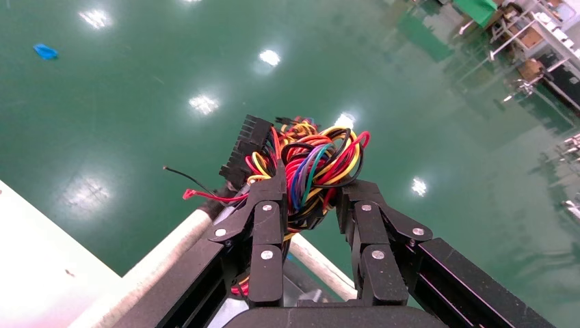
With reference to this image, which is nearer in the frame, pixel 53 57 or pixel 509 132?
pixel 53 57

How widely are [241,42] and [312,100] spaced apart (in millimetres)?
653

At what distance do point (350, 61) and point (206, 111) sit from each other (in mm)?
1742

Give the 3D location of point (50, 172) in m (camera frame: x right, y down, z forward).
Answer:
(-0.898, 0.020, 1.097)

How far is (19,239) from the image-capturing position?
0.432 meters

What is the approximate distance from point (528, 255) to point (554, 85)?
15.477 feet

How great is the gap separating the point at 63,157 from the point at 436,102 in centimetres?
360.6

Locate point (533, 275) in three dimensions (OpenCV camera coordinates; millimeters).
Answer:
(2209, 990, 2706)

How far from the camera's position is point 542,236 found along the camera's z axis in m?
3.220

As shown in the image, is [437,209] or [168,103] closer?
[168,103]

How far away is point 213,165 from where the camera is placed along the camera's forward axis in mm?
1481

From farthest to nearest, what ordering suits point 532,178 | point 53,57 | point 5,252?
1. point 532,178
2. point 53,57
3. point 5,252

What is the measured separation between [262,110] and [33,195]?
1202mm

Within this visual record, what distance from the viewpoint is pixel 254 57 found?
6.863 feet

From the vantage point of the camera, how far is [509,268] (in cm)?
255.5

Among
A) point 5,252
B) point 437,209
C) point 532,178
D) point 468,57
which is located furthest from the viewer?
point 468,57

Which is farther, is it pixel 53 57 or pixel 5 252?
pixel 53 57

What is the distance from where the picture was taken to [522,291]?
2478 mm

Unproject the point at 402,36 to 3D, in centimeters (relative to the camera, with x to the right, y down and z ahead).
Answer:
(150.7, -178.6, 404.7)

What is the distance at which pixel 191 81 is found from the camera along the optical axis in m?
1.678

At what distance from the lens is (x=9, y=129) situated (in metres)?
1.100

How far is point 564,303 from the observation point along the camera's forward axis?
108.25 inches

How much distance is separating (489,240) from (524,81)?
482.7 cm
